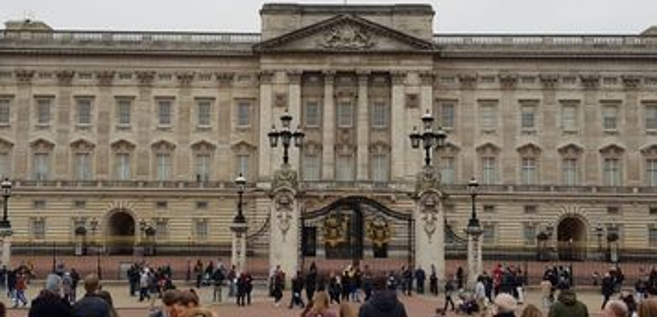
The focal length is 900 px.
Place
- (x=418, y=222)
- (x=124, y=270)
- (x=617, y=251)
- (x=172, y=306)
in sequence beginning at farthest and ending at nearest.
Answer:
1. (x=617, y=251)
2. (x=124, y=270)
3. (x=418, y=222)
4. (x=172, y=306)

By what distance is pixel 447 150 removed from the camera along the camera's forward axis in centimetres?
6262

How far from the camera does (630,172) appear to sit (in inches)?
2463

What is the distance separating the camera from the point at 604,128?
6294cm

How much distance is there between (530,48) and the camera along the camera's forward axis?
6314 centimetres

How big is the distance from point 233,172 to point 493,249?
1856 cm

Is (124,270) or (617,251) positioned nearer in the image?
(124,270)

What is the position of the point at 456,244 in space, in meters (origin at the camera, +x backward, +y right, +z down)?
(-48.89, 6.96, 4.66)

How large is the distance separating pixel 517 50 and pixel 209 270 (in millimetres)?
32102

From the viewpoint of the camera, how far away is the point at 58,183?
62253 mm

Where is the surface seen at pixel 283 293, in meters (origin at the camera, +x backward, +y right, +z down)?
(-35.49, -1.78, 5.34)

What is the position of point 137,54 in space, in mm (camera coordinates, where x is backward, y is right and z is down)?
(-62957, -13402, -7317)

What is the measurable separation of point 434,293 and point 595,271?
16236mm

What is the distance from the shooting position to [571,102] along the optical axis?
63.2 metres

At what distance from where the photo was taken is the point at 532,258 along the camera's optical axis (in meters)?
58.6

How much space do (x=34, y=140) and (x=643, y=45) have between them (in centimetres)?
4325

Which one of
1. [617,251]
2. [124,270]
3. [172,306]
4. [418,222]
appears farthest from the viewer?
[617,251]

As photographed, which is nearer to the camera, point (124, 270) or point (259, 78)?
point (124, 270)

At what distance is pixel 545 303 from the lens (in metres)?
28.7

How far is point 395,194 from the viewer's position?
59638 mm

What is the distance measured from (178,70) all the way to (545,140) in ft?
86.2

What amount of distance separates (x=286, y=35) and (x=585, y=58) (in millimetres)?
20951

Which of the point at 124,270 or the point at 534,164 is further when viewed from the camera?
the point at 534,164
